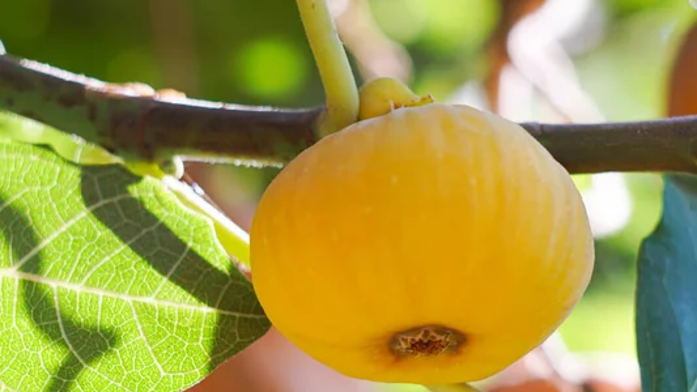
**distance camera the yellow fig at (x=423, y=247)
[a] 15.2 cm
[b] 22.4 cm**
b

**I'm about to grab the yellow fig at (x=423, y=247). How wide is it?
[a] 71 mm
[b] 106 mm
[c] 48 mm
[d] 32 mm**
c

